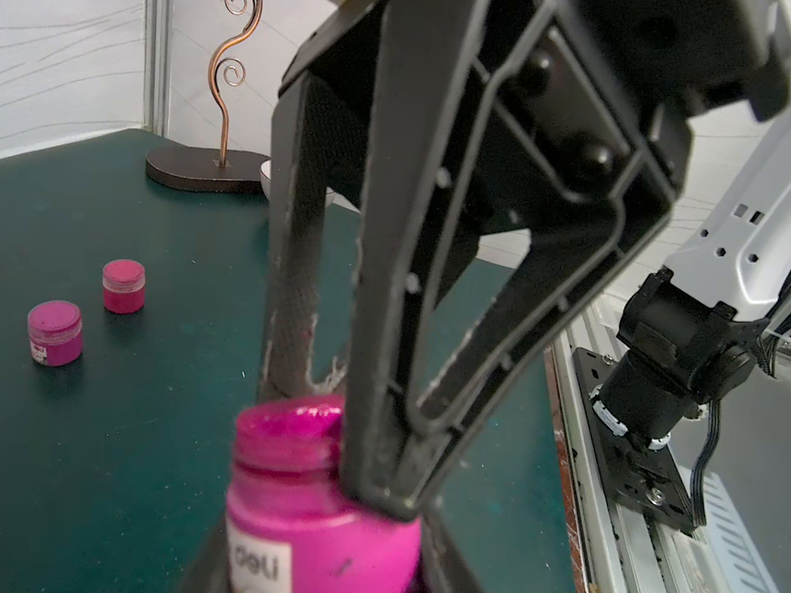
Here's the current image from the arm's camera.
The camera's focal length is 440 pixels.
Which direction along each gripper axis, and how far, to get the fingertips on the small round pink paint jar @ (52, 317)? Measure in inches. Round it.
Shift 8in left, 3in down and 8in forward.
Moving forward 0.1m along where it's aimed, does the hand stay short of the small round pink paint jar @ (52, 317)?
yes
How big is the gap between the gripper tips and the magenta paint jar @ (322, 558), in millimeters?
Looks like 30mm.
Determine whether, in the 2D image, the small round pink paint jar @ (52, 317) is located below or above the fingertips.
In the 2D image, the small round pink paint jar @ (52, 317) is above the fingertips.
